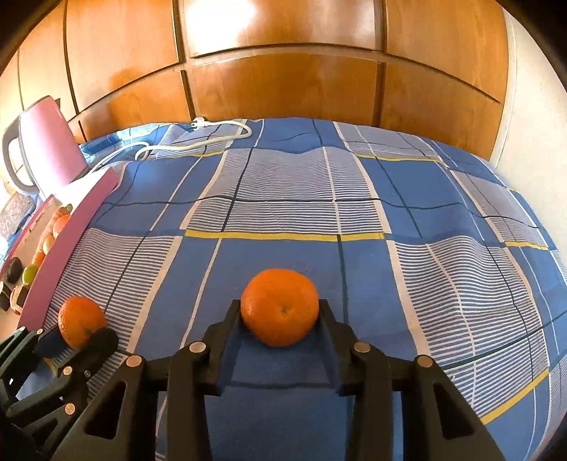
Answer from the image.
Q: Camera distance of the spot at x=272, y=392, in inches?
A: The spot at x=272, y=392 sits about 3.5 inches away.
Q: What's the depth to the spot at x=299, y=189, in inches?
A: Depth: 8.2 inches.
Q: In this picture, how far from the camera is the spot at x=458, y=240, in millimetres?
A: It's roughly 150 millimetres from the lens.
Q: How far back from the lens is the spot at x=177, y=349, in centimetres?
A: 10.6 centimetres.
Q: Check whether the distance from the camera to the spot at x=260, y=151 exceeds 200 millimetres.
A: yep
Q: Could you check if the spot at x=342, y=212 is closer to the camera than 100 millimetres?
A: nope
